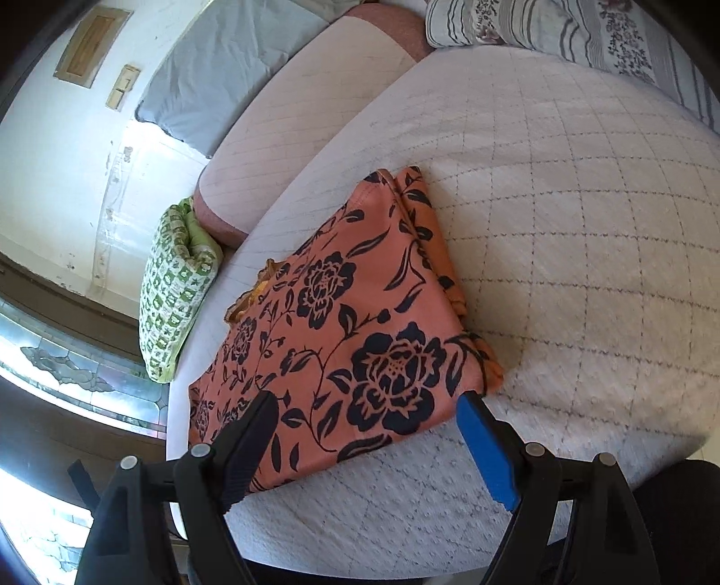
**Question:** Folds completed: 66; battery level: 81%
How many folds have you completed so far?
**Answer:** I have completed 66 folds.

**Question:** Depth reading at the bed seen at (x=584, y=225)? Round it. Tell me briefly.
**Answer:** Roughly 12 centimeters.

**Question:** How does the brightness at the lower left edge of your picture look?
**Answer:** Very bright and washed out.

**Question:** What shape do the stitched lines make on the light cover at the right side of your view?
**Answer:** The stitched lines form a grid of roughly square shapes.

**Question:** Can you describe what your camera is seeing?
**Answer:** My gripper is open in front of a folded orange cloth with a black floral print, lying on a pale quilted surface with several cushions or folded fabrics along its far edges.

